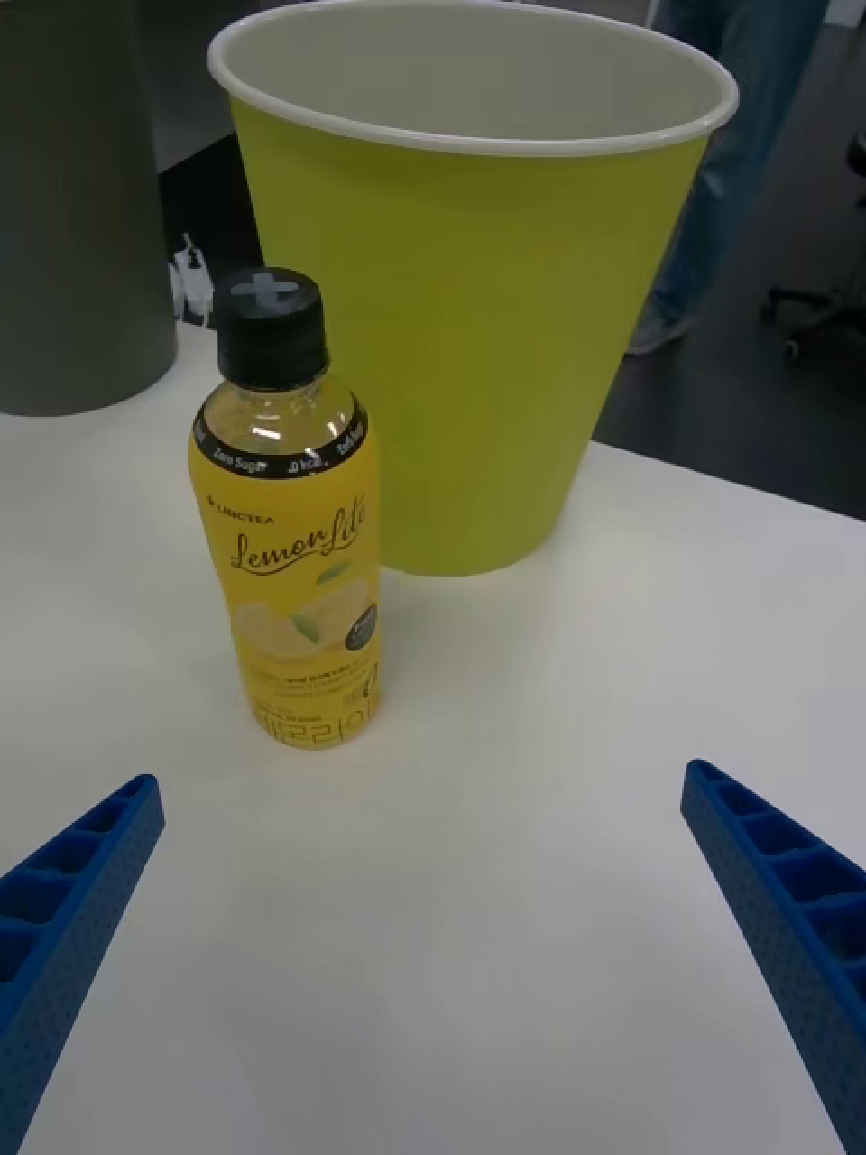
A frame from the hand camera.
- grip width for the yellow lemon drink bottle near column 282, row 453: 2in.
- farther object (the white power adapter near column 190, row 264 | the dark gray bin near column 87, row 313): The white power adapter.
